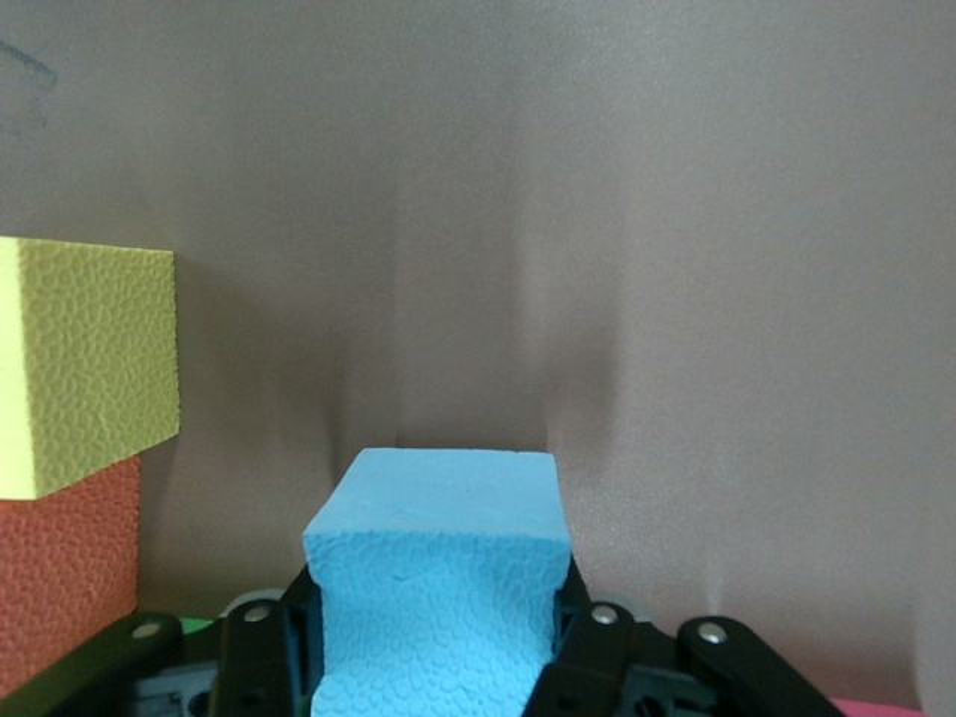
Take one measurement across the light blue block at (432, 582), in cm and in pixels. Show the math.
Physical size ≈ 5.4 cm
Edges: (317, 582), (562, 582)
Apparent size = 562 - 317 = 245 px
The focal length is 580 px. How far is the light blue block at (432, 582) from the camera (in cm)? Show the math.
Distance from the camera = focal length · physical size / apparent size = 580 · 5.4 / 245 = 12.8 cm
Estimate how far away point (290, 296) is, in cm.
18.3
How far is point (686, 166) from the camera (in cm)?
17.2
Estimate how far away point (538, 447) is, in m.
0.186
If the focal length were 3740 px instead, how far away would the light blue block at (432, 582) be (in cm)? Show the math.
Distance from the camera = focal length · physical size / apparent size = 3740 · 5.4 / 245 = 82.4 cm
